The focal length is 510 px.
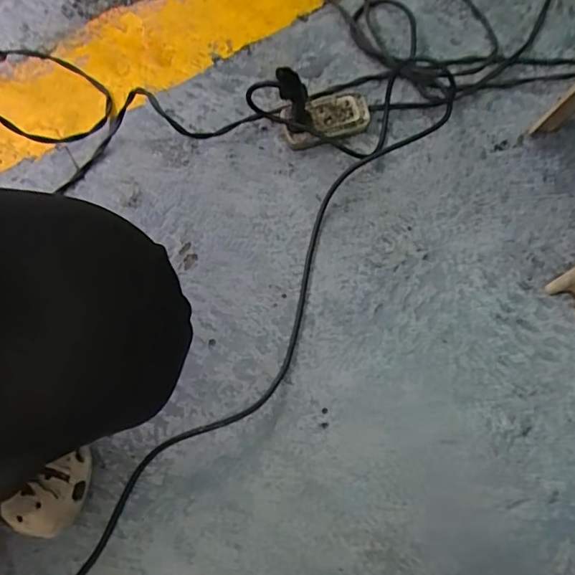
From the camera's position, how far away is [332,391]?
61.3 centimetres

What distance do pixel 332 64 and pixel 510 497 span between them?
0.59m

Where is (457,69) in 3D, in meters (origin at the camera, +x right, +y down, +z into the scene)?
(0.231, -0.297, 0.688)

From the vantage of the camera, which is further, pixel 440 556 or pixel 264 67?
pixel 264 67

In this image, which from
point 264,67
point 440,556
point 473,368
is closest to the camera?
point 440,556

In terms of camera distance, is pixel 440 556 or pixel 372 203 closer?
pixel 440 556

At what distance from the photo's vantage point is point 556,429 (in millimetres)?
606

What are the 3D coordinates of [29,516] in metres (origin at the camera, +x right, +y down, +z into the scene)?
(-0.266, 0.236, 0.521)

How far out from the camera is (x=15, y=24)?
729 millimetres

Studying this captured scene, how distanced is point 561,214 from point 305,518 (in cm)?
50.3

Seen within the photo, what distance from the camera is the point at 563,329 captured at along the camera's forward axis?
63.2cm

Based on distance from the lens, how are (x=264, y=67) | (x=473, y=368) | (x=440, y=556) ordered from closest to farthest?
(x=440, y=556) → (x=473, y=368) → (x=264, y=67)

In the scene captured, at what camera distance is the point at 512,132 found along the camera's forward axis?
0.69 meters

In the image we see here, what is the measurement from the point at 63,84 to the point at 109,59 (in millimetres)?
74

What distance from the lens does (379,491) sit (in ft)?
1.92

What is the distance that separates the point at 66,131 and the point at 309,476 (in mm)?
552

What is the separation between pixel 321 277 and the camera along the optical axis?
64.7 centimetres

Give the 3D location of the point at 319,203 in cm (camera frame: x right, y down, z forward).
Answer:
(4.2, -11.1, 67.2)

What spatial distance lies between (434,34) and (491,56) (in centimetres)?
8.2

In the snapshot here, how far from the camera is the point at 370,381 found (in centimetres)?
62.1

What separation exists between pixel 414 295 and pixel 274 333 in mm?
184

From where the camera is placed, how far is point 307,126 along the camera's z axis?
0.65 metres

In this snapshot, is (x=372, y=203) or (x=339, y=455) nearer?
(x=339, y=455)
